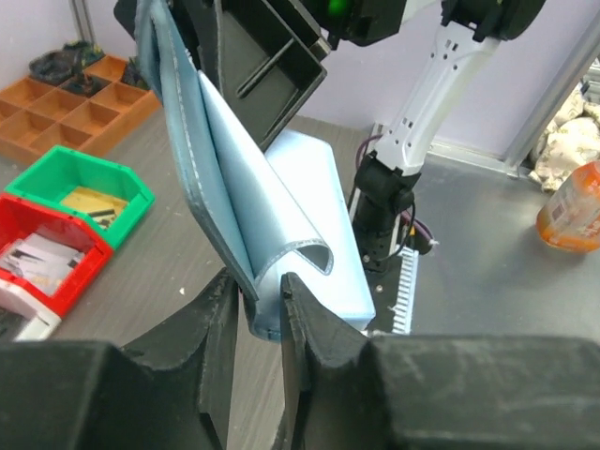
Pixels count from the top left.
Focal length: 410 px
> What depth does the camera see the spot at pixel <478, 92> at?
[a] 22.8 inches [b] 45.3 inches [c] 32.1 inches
c
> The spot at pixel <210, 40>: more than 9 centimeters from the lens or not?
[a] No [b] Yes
b
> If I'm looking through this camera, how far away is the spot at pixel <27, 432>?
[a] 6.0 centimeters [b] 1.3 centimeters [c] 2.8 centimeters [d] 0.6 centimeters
c
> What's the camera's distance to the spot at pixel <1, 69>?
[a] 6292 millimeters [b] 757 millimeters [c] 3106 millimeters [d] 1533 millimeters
b
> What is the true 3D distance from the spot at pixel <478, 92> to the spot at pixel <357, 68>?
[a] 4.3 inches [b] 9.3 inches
b
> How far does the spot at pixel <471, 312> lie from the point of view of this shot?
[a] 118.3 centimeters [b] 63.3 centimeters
b
